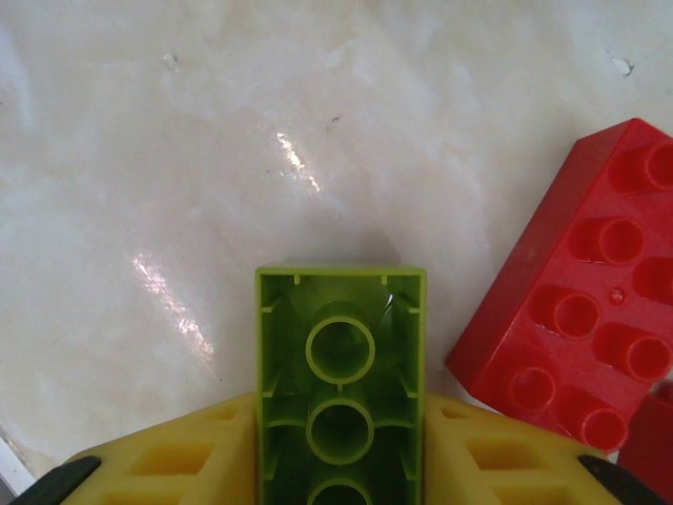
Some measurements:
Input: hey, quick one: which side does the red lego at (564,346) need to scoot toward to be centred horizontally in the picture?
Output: left
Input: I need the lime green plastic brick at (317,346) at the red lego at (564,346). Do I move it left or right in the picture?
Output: right
